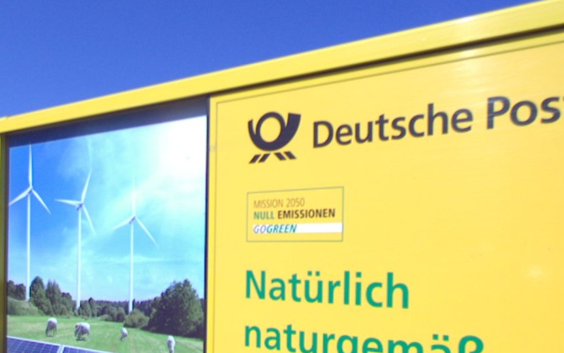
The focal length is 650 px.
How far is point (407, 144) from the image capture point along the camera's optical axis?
7.46ft

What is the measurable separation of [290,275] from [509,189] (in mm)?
753

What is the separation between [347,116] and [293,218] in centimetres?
40

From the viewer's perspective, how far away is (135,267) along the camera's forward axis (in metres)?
2.89

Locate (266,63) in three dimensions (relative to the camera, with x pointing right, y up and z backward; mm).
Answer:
(-68, 405, -2536)

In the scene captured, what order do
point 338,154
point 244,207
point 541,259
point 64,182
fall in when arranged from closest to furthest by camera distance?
point 541,259 → point 338,154 → point 244,207 → point 64,182

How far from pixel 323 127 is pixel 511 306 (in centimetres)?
83

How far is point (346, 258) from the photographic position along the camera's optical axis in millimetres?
2335

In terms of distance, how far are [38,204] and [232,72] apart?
4.50ft

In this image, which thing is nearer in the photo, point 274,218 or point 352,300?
point 352,300

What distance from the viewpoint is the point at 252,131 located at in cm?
258

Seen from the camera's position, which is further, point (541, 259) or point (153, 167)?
point (153, 167)

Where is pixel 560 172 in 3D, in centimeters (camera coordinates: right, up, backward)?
(76, 0, -205)

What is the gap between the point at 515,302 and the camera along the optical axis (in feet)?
6.69

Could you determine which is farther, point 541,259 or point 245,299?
point 245,299

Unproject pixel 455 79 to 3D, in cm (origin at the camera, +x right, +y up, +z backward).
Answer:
(52, 28, -222)

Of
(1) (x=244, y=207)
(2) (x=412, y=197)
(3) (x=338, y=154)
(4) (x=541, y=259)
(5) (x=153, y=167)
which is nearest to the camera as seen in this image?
(4) (x=541, y=259)

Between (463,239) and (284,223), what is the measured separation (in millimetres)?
619

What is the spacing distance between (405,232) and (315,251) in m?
0.34

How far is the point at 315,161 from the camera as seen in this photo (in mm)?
2407

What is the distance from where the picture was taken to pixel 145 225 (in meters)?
2.86

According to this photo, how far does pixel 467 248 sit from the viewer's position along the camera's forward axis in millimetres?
2147

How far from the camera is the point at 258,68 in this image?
2.53 meters
